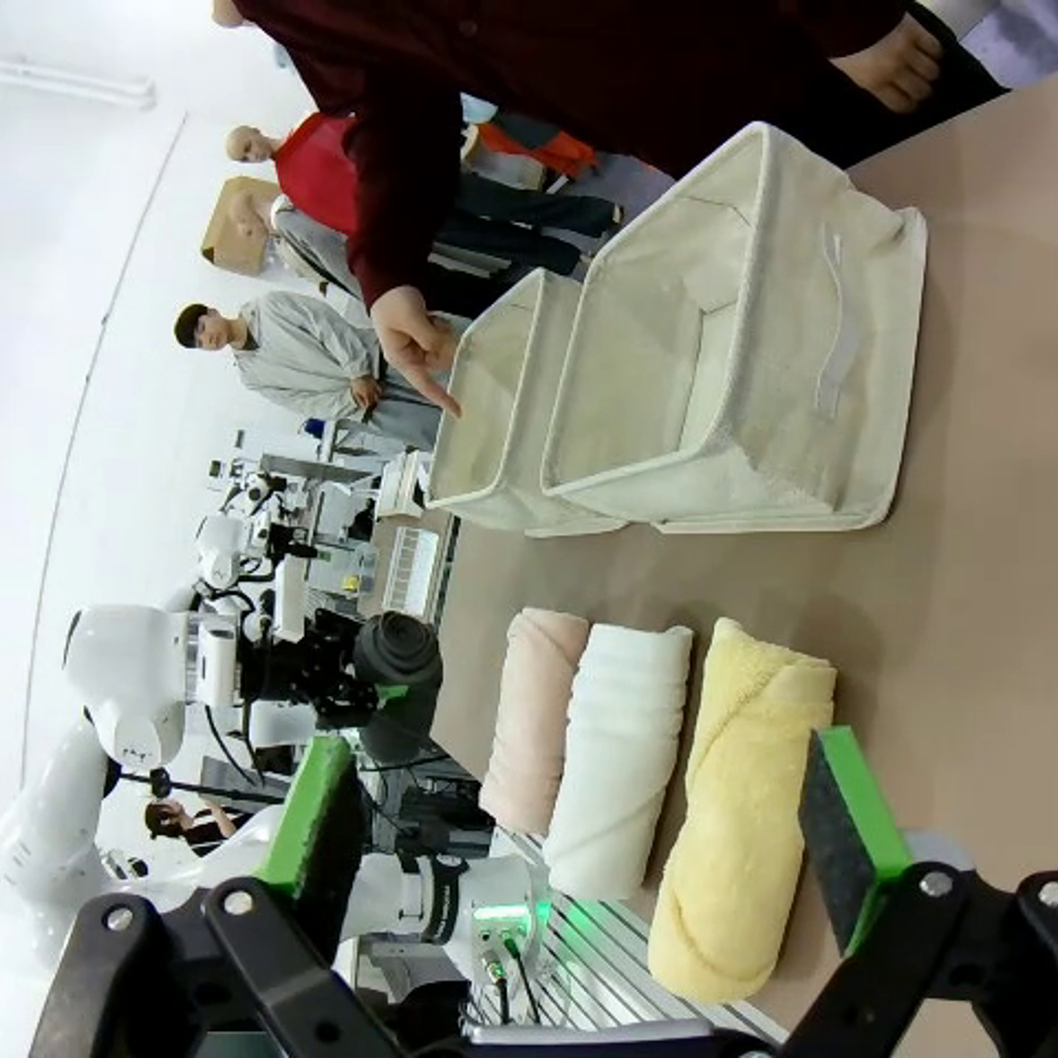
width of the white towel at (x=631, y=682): 77 millimetres
